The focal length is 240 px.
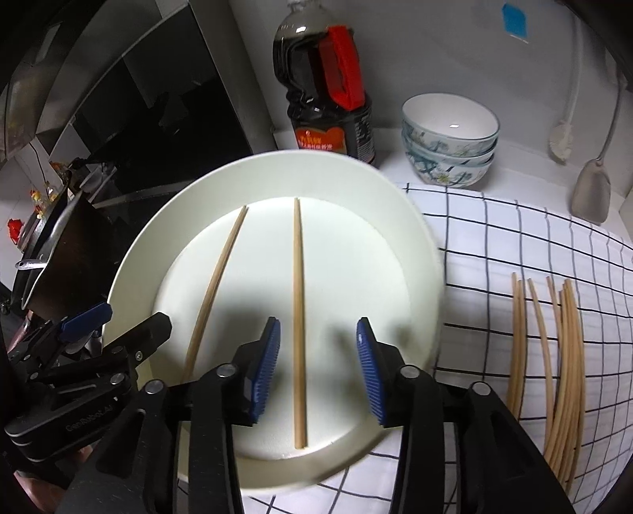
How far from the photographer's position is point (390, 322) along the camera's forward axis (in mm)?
176

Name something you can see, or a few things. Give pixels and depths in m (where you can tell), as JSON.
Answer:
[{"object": "checked cloth", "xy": [514, 237], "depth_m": 0.202}, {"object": "white plate", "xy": [415, 253], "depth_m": 0.161}, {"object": "dark soy sauce bottle", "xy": [328, 99], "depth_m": 0.211}, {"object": "spatula", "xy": [592, 194]}, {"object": "metal pan", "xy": [59, 253]}]

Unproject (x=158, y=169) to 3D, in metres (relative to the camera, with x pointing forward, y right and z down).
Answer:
(0.376, -0.314, -0.199)

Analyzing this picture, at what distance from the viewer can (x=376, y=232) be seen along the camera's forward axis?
0.720ft

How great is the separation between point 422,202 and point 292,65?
202mm

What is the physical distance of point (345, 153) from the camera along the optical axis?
25.5 centimetres

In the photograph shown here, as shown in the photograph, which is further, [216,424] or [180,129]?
[180,129]

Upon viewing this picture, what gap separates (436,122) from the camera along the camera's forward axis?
223mm

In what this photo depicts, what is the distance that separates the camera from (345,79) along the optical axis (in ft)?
0.60

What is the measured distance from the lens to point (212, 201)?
10.15 inches

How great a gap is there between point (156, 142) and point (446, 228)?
1.536 ft

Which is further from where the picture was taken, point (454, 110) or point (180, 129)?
point (180, 129)

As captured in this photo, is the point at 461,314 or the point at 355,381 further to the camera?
the point at 461,314

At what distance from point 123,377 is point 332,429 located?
0.13 meters

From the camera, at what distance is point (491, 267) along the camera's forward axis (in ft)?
0.66

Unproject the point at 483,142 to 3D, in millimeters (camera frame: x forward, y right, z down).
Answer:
(175, 165, -127)

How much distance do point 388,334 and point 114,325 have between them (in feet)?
0.82

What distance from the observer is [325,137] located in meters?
0.24
